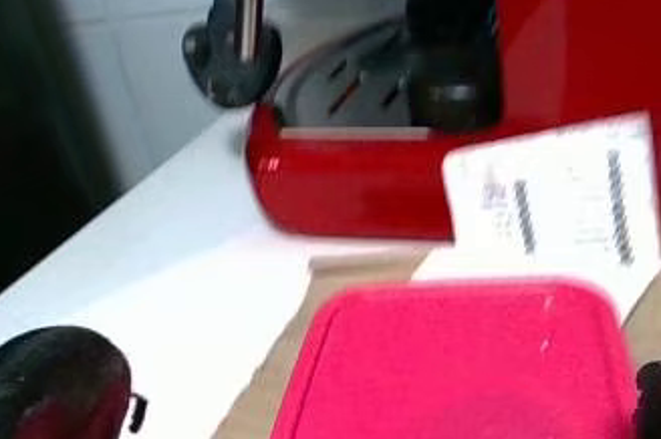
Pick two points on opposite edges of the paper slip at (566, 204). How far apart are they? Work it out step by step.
Actual size ≈ 7.5 cm
Edge pixels: (445, 180), (660, 224)
Size in the image = √((660 - 445)² + (224 - 180)²) = 219 px
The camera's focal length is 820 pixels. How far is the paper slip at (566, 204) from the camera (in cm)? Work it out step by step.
Depth = focal length × actual size / size in the image = 820 × 7.5 / 219 = 28.1 cm
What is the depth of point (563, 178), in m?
0.279
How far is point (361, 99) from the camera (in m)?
0.359
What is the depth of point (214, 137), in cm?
46.8
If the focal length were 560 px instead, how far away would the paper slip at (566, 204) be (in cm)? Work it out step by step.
Depth = focal length × actual size / size in the image = 560 × 7.5 / 219 = 19.2 cm
